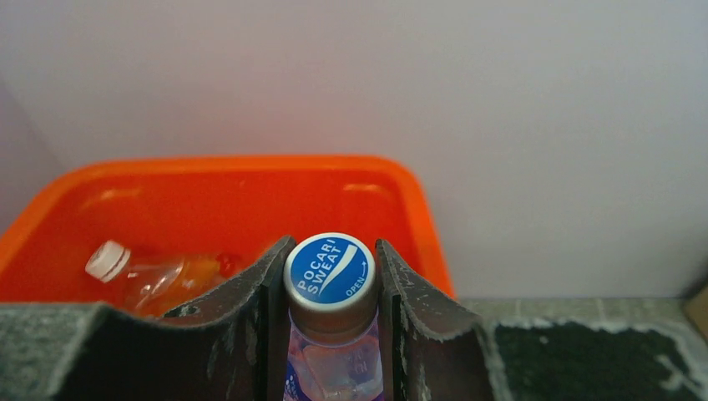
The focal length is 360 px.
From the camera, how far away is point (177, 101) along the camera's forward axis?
38.7 centimetres

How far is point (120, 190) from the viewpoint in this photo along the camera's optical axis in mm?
304

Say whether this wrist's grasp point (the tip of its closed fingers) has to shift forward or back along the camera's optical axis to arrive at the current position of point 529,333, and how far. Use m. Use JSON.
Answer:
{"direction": "back", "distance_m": 0.116}

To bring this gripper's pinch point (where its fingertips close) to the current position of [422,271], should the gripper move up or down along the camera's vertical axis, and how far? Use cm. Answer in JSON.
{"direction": "down", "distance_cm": 2.7}

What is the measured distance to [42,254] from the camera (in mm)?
254

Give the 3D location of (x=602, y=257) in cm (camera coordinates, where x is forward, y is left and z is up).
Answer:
(57.8, -40.4, -8.9)

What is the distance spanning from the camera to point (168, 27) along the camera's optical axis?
33.6 cm

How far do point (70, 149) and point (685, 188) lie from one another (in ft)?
2.558

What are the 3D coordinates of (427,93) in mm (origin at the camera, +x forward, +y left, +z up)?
(384, -80, 116)

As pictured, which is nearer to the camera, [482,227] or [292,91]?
[292,91]

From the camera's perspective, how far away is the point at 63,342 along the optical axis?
1.28 inches

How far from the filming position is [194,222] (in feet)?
1.097

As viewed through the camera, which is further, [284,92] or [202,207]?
[284,92]

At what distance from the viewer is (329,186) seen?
12.49 inches

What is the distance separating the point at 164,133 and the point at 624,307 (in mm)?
787

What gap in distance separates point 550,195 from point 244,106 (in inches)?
16.10

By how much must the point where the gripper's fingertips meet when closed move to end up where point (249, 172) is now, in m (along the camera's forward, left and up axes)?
(0.156, 0.082, 0.043)

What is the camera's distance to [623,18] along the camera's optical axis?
332 mm

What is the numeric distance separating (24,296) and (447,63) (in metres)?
0.394

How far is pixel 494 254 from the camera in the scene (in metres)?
0.570

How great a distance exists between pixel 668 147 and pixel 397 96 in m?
0.341

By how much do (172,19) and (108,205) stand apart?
0.585 ft

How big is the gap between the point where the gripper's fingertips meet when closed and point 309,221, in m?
0.198

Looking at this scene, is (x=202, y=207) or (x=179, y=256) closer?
(x=202, y=207)

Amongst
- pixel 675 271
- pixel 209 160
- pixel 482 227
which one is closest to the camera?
pixel 209 160

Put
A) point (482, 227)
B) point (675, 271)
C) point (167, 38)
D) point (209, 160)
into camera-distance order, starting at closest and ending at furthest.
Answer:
point (209, 160), point (167, 38), point (482, 227), point (675, 271)

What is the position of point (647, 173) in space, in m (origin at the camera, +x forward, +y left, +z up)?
(0.459, -0.379, 0.038)
